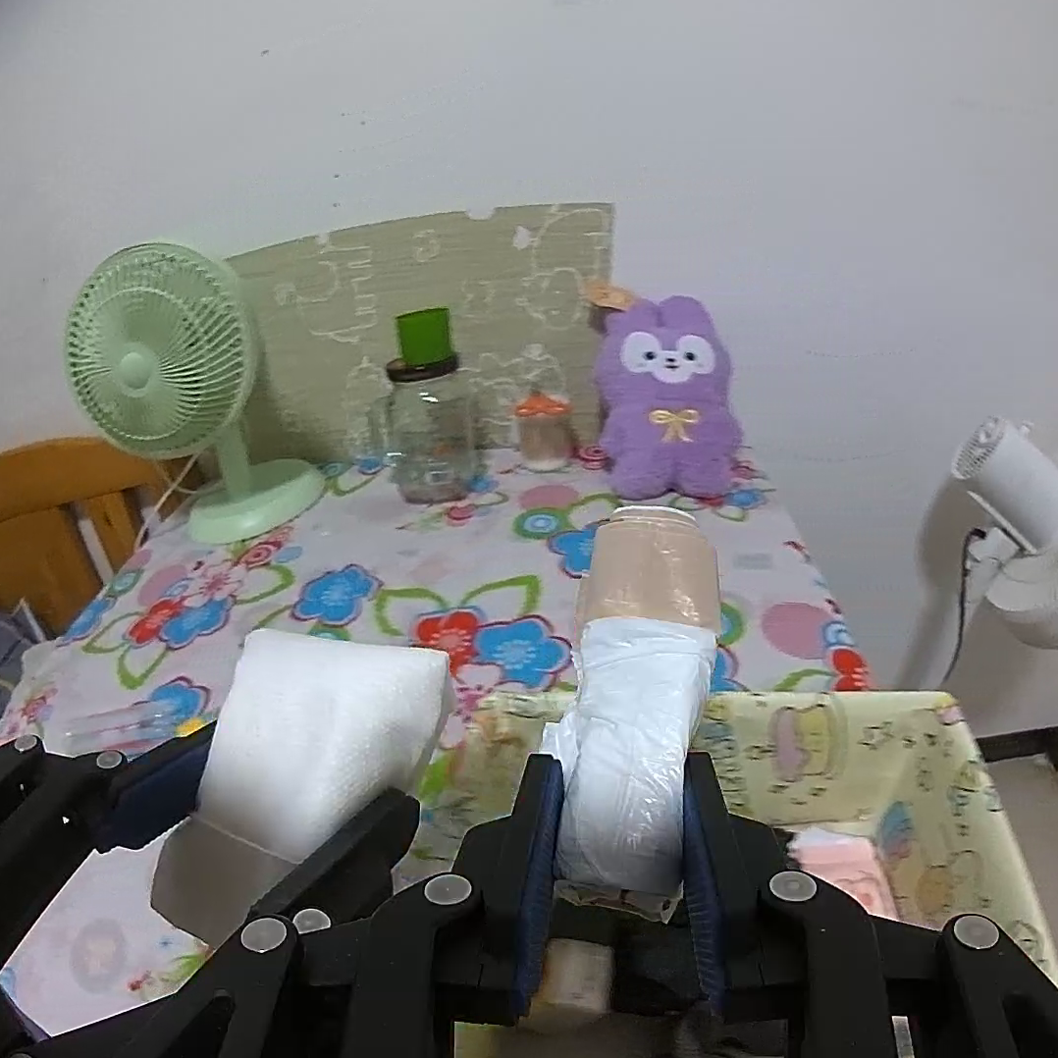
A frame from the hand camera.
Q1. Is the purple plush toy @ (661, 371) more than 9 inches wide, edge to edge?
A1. no

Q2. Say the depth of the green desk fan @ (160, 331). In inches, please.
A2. 13.9 inches

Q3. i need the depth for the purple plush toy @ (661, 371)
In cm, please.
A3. 53.7 centimeters

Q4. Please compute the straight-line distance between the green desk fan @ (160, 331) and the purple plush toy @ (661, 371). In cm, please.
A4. 46.1 centimeters

